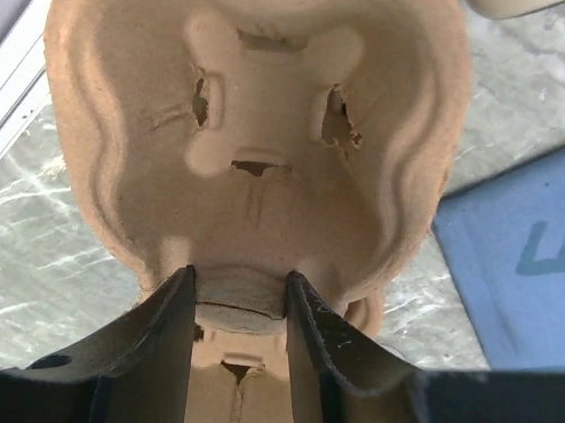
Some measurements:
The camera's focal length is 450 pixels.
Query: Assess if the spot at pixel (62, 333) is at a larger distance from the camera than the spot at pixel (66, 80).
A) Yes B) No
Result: A)
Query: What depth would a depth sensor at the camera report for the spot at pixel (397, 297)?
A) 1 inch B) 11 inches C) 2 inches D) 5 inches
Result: B)
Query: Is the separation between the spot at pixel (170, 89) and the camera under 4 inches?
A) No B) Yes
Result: A)
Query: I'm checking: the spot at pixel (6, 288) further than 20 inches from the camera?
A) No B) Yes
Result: A)
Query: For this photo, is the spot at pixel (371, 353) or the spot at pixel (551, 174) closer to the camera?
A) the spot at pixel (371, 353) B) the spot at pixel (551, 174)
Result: A)
